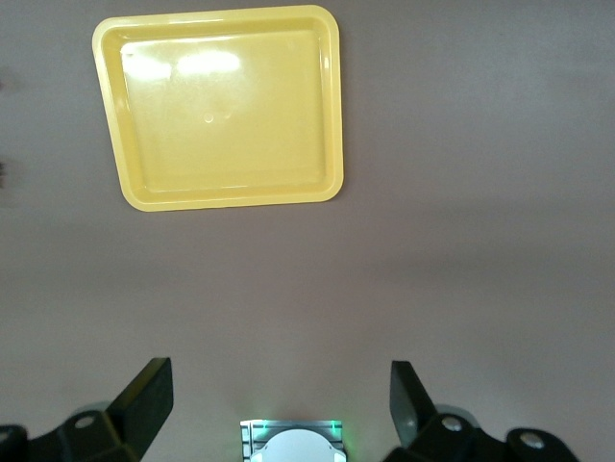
Q: Depth order question: does pixel (229,244) come after pixel (368,425) going away from the camera?
A: No
Q: Order pixel (273,42) and pixel (313,431) by distance to the camera: which is closest?
A: Pixel (273,42)
Q: Who's closer to the camera, pixel (146,390) or pixel (362,197)?
A: Pixel (146,390)
Q: Estimate the real-world distance between pixel (56,314) and pixel (362,197). Say it as you would aloud.
A: Five hundred sixty-eight millimetres
